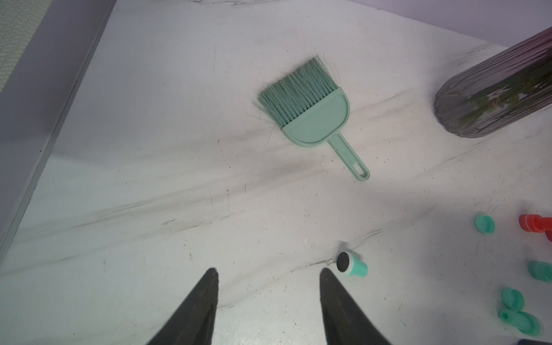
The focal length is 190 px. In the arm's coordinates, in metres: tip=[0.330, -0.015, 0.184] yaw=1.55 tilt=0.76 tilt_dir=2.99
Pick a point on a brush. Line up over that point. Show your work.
Brush: pixel (305, 102)
Where the gripper would land: (256, 248)
Gap right in the picture: about 0.072 m
Gap up in the picture: about 0.200 m
Picture right, in the arm's axes = (cos(yaw), sin(yaw)) = (cos(1.55), sin(1.55)) = (0.021, 1.000)
Picture up, in the arm's axes = (-sin(yaw), cos(yaw)) = (-1.000, 0.021)
Move = gap right * picture right + gap up * picture up = 0.072 * (0.021, 1.000) + 0.200 * (-1.000, 0.021) = (-0.198, 0.076) m
New position = tip + move = (0.330, -0.015) + (-0.198, 0.076) = (0.132, 0.061) m
Length of the move = sqrt((-0.198)^2 + 0.076^2) = 0.212 m
Already lined up (within 0.02 m)? 0.212 >= 0.02, so no
